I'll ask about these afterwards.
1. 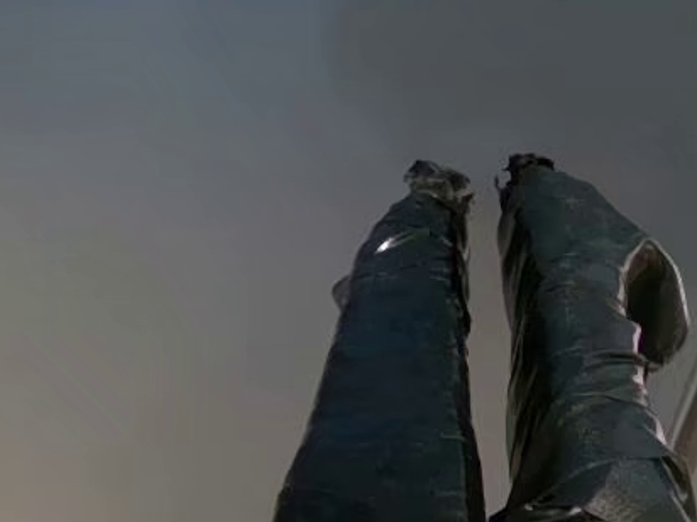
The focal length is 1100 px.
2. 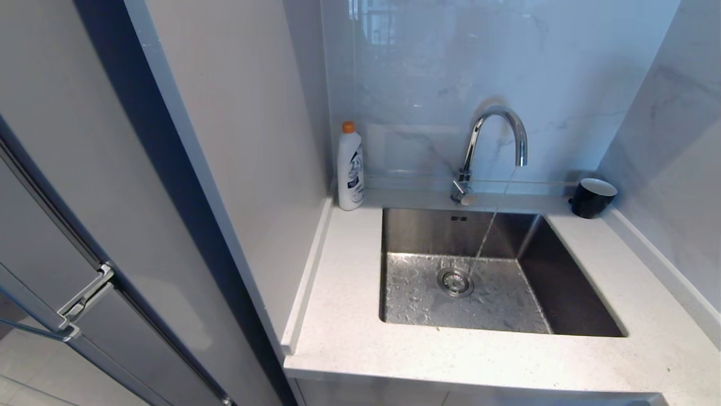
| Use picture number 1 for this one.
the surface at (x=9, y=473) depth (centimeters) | 33 |
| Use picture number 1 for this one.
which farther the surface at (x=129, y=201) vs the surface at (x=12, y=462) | surface at (x=12, y=462) |
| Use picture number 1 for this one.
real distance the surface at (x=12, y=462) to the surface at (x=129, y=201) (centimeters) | 13 |
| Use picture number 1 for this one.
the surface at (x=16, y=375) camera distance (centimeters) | 29 |
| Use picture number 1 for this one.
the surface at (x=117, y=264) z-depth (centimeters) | 25 |
